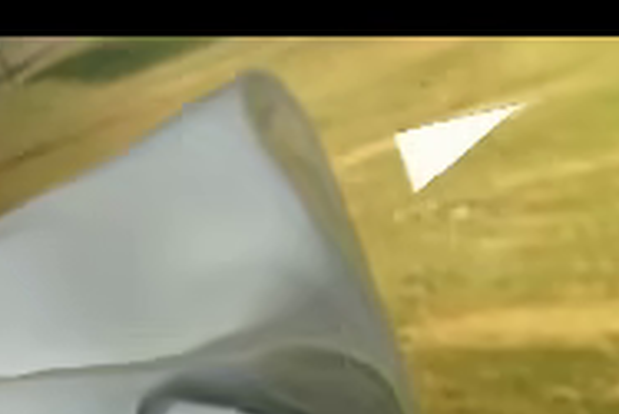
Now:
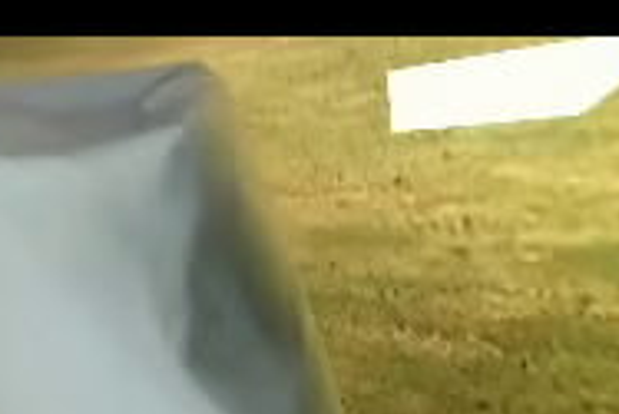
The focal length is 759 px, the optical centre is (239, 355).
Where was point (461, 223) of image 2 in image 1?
moved
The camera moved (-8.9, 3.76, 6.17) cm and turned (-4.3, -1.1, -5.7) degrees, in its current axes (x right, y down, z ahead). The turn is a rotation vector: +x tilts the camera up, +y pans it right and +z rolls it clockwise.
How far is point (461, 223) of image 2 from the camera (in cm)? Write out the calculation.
In image 1: it moved, so can't triangulate
Estimated depth: about 20.1 cm
